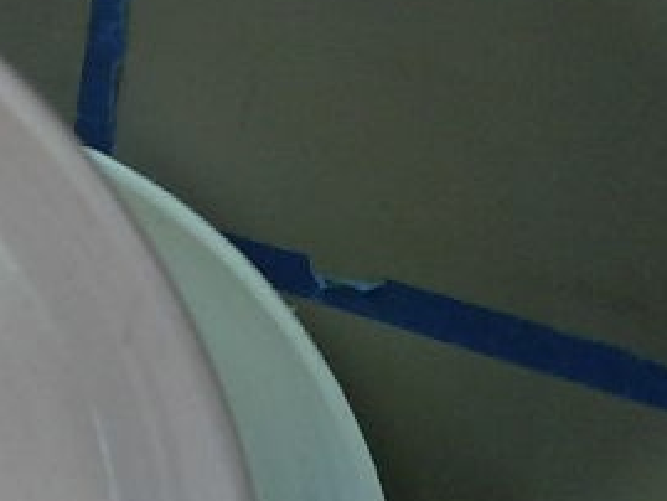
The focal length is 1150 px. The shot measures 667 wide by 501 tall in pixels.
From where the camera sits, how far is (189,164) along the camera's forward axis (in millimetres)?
250

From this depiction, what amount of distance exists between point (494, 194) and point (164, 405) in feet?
0.336

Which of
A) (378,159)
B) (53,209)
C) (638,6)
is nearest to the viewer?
(53,209)

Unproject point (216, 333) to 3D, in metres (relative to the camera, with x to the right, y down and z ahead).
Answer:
(-0.025, 0.018, 0.244)

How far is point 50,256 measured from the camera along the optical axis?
0.528 ft

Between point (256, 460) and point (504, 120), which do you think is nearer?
point (504, 120)

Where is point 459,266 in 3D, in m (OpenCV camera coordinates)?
(0.025, 0.003, 0.240)

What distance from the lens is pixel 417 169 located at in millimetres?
237

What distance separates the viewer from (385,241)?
0.797ft

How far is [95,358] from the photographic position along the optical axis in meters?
0.163

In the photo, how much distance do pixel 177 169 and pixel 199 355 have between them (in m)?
0.114

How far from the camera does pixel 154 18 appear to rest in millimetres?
243

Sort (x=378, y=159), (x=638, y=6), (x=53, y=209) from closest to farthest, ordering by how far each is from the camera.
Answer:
(x=53, y=209)
(x=638, y=6)
(x=378, y=159)

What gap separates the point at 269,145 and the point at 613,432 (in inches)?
3.54

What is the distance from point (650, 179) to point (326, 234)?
0.064m

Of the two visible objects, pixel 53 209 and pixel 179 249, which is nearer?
pixel 53 209

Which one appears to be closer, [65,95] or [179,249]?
[179,249]

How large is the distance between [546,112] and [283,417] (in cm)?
8.1

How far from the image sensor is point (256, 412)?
0.249 m

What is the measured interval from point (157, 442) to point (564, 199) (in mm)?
106

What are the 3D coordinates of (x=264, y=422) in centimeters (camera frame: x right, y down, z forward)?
(-1.5, 3.7, 24.8)

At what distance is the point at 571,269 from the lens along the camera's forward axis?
234 millimetres

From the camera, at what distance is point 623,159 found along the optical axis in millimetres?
226
